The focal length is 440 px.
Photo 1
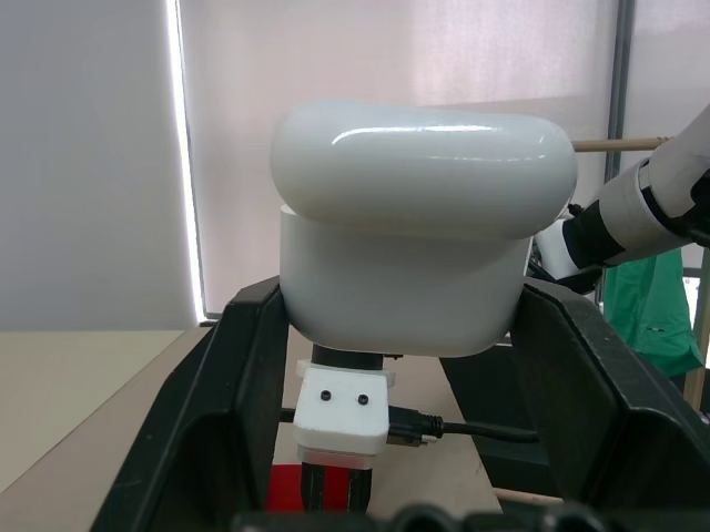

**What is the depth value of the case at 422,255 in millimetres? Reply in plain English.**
The distance between the lens and the case at 422,255 is 83 millimetres.

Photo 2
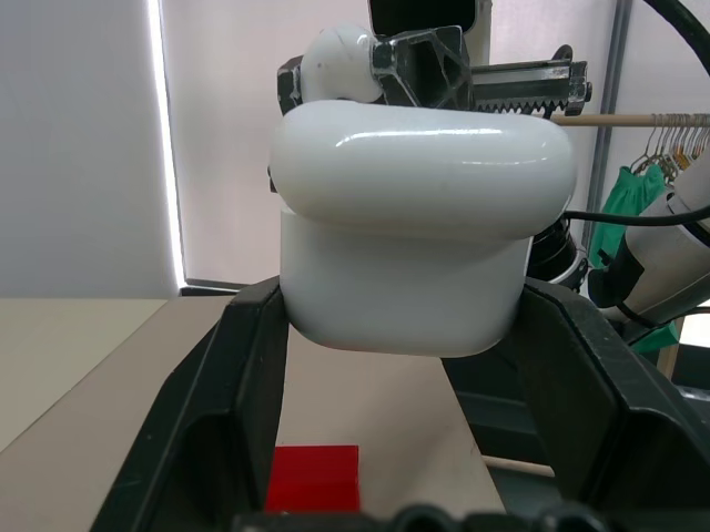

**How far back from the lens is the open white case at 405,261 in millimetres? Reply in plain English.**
The camera is separated from the open white case at 405,261 by 84 millimetres.

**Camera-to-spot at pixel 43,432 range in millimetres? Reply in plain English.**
The depth of the spot at pixel 43,432 is 387 millimetres.

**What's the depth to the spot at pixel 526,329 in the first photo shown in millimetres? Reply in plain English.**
Looking through the camera, the spot at pixel 526,329 in the first photo shown is about 92 millimetres away.

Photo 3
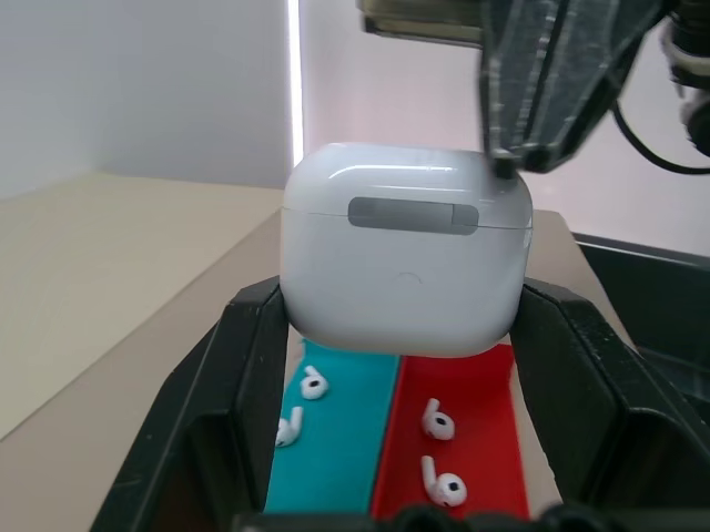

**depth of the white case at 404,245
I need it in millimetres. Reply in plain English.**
The camera depth at the white case at 404,245 is 84 millimetres.

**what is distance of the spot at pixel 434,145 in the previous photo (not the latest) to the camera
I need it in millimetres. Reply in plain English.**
In camera coordinates, the spot at pixel 434,145 in the previous photo (not the latest) has a depth of 69 millimetres.

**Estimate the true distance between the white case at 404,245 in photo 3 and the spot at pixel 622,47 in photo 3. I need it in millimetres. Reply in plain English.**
From the white case at 404,245 in photo 3 to the spot at pixel 622,47 in photo 3 it is 48 millimetres.

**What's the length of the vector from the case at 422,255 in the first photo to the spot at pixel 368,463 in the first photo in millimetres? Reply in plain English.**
A straight line from the case at 422,255 in the first photo to the spot at pixel 368,463 in the first photo would be 187 millimetres long.

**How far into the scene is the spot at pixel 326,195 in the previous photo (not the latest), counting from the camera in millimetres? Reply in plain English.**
From where the picture was taken, the spot at pixel 326,195 in the previous photo (not the latest) is about 72 millimetres away.

